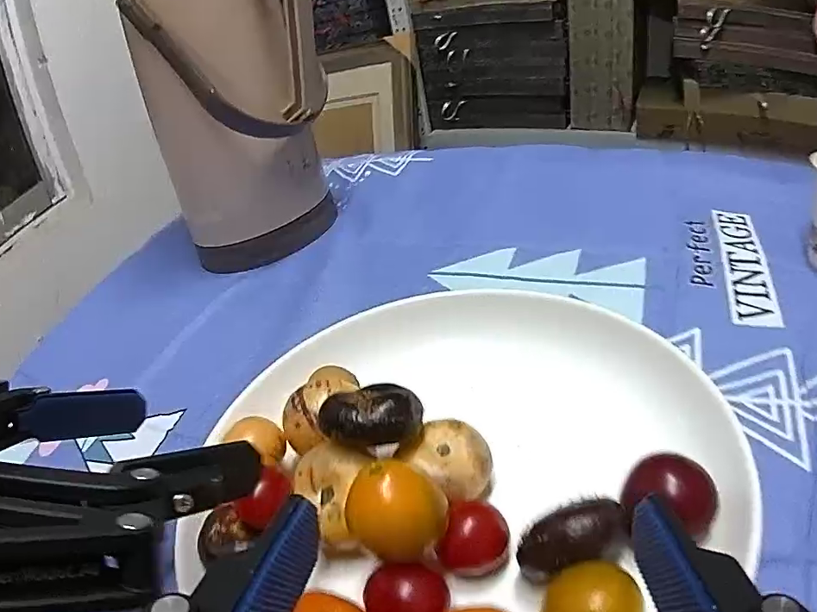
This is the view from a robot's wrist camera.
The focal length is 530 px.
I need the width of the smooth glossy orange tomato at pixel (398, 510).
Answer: about 1.4 inches
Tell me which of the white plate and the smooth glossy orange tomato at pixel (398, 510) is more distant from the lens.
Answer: the white plate
